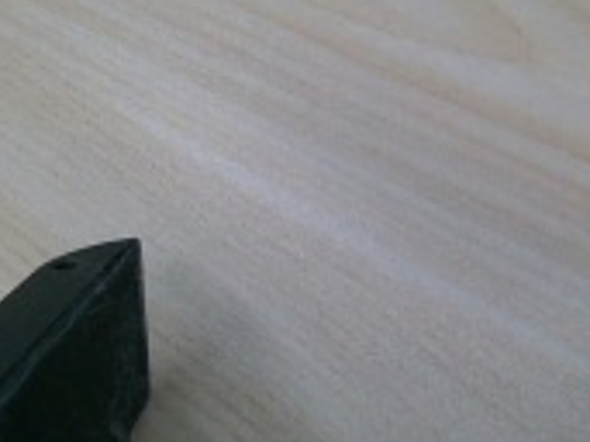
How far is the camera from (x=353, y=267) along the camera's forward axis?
112 mm

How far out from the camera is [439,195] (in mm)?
117

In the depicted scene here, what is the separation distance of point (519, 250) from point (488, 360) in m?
0.02

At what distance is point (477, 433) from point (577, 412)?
1.4 centimetres

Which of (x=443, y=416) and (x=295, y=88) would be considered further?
(x=295, y=88)

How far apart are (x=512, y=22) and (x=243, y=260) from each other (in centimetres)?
6.6

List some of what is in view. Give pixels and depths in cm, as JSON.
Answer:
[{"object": "table", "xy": [357, 36], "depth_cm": 13.5}]

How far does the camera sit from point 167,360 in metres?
0.11

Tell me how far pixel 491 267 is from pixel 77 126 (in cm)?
7.2

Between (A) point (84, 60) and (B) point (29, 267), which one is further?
(A) point (84, 60)

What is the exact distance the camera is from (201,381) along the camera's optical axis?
0.346 ft

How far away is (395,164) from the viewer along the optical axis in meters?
0.12

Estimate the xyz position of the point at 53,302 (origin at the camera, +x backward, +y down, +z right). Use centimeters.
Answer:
(-7.4, 0.8, -2.3)

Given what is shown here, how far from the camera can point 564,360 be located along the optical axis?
0.10 meters

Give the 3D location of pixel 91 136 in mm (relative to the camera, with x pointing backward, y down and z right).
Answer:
(-128, -14, -33)

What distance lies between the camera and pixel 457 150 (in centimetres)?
12.1

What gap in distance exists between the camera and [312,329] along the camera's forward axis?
108 millimetres
